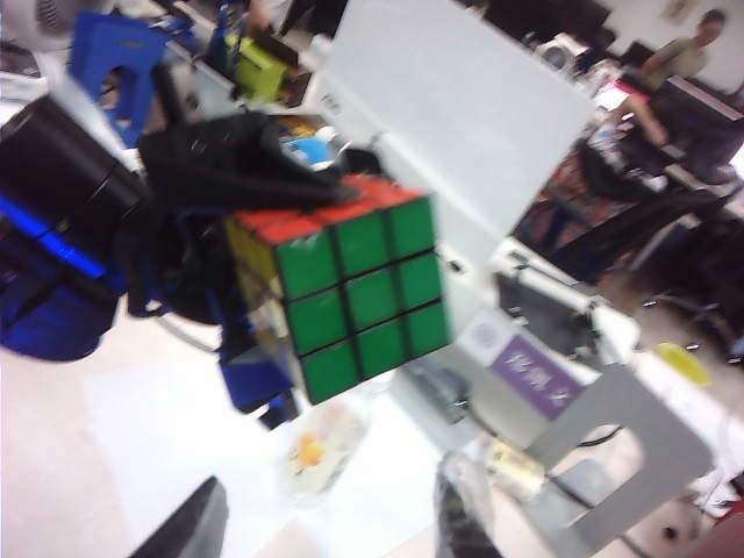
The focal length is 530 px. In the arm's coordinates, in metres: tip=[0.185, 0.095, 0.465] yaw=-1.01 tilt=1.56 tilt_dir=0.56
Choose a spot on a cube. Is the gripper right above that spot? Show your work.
Cube: at (342, 285)
Going straight down, the gripper lands: below the picture
Error right in the picture ≈ -0.001 m
Error up in the picture ≈ 0.075 m
Picture right, in the arm's axes = (cos(yaw), sin(yaw)) = (cos(-1.01), sin(-1.01)) = (0.532, -0.847)
Picture up, in the arm's axes = (-sin(yaw), cos(yaw)) = (0.847, 0.532)
Move = error right * picture right + error up * picture up = -0.001 * (0.532, -0.847) + 0.075 * (0.847, 0.532) = (0.063, 0.041) m
Target = tip + move = (0.185, 0.095) + (0.063, 0.041) = (0.248, 0.136) m
Length of the move = sqrt(0.063^2 + 0.041^2) = 0.075 m
Lined up (within 0.02 m)? 0.075 >= 0.02, so no
